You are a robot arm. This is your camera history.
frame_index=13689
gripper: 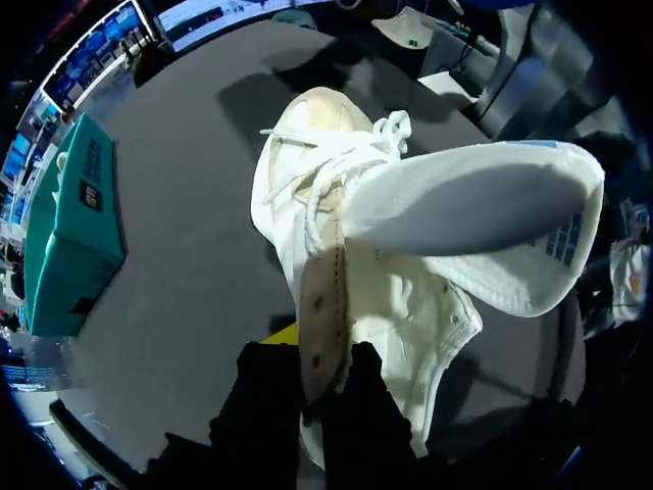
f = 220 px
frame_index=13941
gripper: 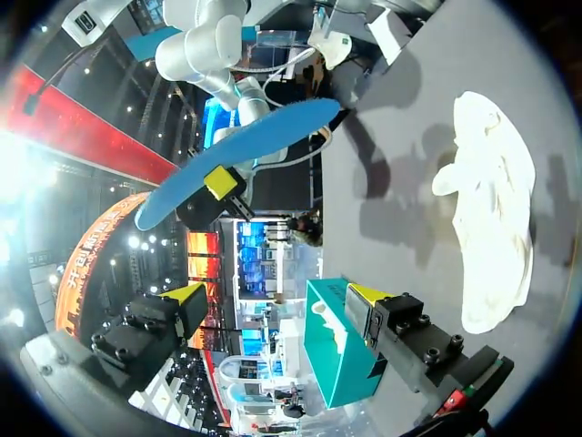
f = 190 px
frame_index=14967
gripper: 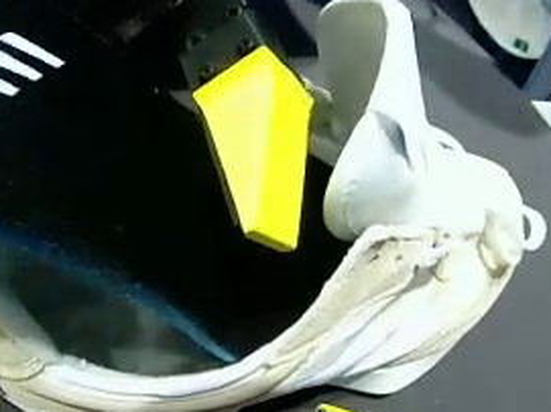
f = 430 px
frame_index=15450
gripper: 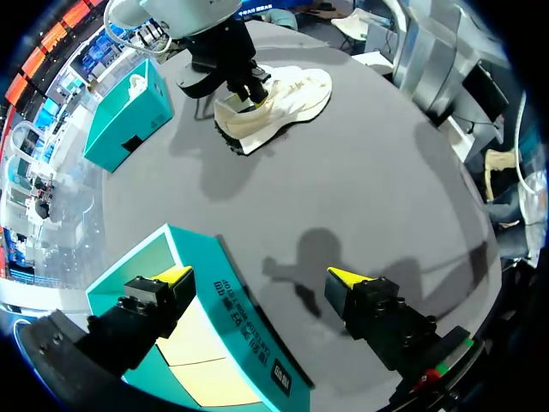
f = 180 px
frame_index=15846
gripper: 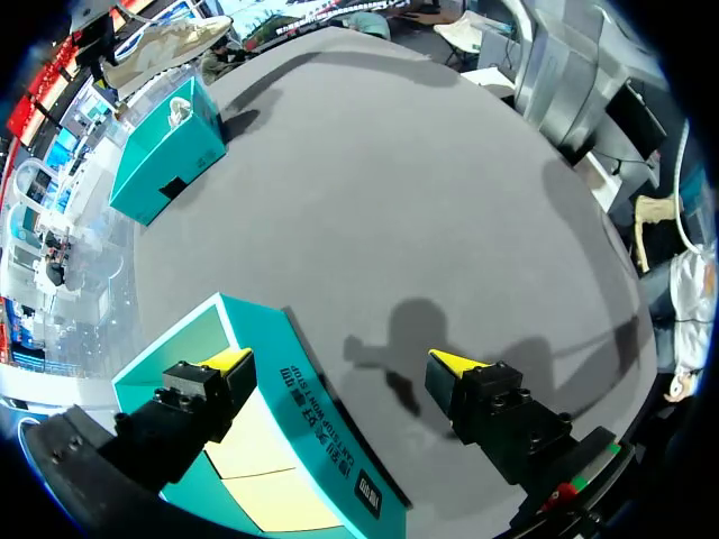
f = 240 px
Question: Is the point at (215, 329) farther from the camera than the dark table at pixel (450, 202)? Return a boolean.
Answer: False

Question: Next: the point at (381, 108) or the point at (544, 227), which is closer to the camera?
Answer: The point at (544, 227)

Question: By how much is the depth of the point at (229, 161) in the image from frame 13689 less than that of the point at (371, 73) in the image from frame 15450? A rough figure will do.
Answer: 11 cm

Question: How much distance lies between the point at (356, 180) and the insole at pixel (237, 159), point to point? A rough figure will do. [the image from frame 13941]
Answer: 51 cm

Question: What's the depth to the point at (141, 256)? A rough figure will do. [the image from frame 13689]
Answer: 23 cm

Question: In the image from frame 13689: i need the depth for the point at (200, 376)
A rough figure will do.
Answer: 20 cm

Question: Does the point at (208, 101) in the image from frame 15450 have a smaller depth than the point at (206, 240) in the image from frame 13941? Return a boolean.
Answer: True

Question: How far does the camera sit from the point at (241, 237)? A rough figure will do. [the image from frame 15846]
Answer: 37 cm

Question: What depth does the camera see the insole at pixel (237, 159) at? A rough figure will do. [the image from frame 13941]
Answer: 17 cm

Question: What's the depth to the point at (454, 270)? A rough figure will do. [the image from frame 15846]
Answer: 30 cm

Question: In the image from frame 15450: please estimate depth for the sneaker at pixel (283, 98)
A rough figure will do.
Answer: 29 cm

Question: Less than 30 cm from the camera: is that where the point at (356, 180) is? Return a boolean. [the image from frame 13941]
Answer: False

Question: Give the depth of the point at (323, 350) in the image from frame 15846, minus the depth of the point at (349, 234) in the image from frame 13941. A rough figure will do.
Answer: -35 cm

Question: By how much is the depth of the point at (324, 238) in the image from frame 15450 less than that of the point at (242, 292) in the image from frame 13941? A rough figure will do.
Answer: 612 cm

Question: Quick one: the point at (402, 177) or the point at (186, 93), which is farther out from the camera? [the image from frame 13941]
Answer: The point at (186, 93)

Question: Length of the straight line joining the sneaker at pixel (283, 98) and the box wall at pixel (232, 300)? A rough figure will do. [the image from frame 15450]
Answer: 34 cm

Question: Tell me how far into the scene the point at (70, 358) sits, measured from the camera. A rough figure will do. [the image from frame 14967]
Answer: 10 cm

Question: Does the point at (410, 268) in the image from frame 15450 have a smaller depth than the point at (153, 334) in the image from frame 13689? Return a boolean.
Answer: False

